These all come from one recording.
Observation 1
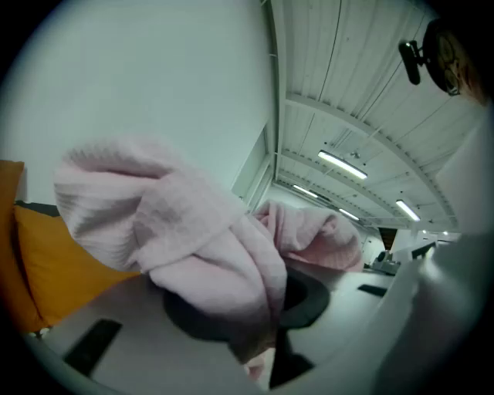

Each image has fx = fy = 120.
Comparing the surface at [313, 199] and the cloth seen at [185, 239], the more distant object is the surface at [313, 199].
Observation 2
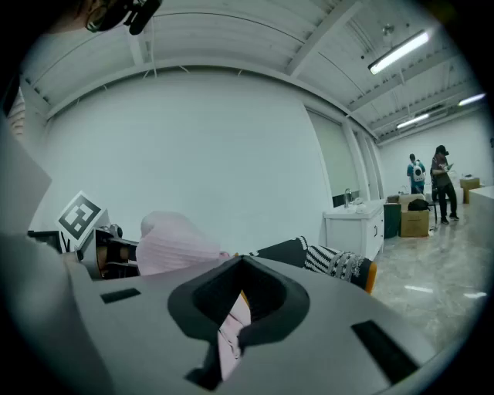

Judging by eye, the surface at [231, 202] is three feet from the camera.
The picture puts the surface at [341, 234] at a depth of three feet.
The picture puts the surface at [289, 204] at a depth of three feet.
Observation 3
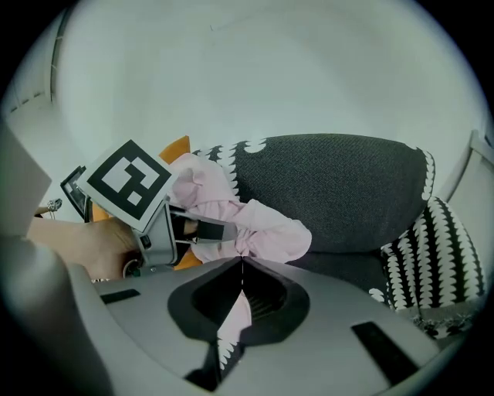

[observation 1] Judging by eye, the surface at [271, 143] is eight feet from the camera.
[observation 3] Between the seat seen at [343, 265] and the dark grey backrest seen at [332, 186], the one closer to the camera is the dark grey backrest.
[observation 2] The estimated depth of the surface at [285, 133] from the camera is four feet.
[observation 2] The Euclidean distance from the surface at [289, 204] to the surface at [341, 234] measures two feet.
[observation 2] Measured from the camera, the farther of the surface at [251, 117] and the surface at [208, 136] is the surface at [251, 117].
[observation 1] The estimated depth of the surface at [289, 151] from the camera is nine feet.
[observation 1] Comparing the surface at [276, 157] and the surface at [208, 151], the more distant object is the surface at [276, 157].
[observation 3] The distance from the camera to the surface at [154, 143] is one foot.
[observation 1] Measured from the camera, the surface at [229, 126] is three feet away.
